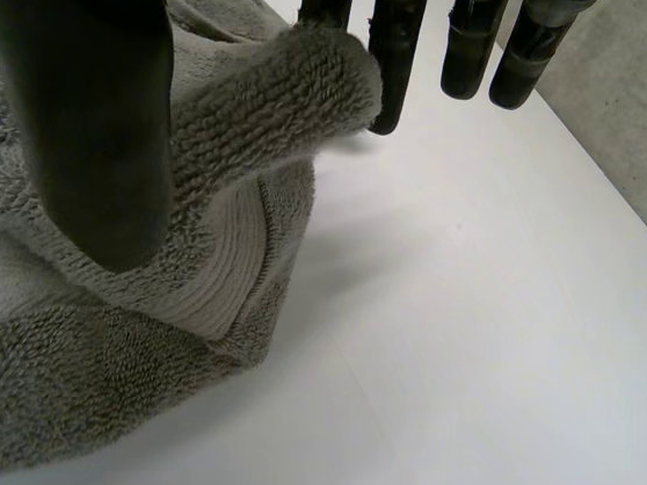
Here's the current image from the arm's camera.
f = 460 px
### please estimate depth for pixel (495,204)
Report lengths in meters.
0.429

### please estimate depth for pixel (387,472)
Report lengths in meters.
0.256

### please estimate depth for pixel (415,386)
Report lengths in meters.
0.288

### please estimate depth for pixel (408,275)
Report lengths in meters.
0.331

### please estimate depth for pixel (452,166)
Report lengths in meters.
0.426

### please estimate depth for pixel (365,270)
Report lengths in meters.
0.315

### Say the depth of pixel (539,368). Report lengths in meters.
0.343

